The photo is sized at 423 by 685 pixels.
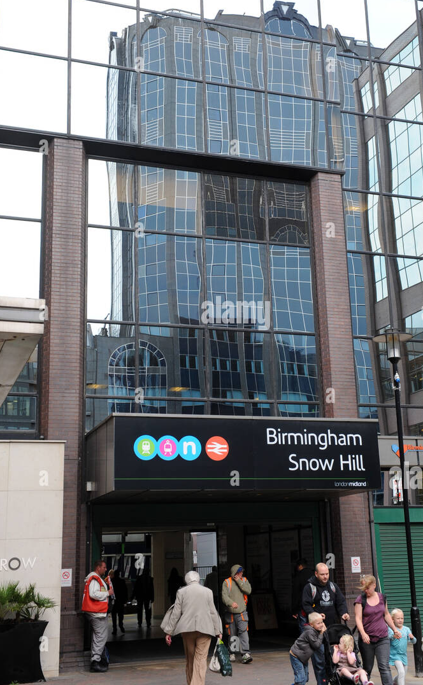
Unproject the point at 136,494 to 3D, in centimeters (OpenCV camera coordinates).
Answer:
(-143, 291, 1499)

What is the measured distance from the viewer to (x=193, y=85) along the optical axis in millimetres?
18292

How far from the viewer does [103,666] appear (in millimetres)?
14054

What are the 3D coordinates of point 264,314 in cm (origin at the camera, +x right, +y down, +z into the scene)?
(119, -63, 1774)

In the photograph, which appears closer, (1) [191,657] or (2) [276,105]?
(1) [191,657]

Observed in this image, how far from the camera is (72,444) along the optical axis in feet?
50.5

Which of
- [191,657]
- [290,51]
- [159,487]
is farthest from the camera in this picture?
[290,51]

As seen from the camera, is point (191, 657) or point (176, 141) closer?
point (191, 657)

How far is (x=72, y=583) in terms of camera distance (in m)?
14.7

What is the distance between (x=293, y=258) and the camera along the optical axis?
729 inches

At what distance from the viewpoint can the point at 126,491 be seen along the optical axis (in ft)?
45.4

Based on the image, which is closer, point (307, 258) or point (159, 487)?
point (159, 487)

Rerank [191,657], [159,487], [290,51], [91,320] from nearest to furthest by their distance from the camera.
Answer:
[191,657] < [159,487] < [91,320] < [290,51]

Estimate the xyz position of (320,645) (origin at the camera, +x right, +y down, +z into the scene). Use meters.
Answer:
(1.41, 3.94, 10.14)

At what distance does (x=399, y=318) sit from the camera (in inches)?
751

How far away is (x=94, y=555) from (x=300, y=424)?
477 centimetres

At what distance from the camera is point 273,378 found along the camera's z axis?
1743 centimetres

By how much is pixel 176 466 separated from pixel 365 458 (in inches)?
155

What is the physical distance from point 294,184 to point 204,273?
361cm

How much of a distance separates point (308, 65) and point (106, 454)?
11.4 m

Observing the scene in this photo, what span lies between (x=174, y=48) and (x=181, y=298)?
6.07m

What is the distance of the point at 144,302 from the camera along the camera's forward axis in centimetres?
1687

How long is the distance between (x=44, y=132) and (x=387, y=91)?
9.32 metres
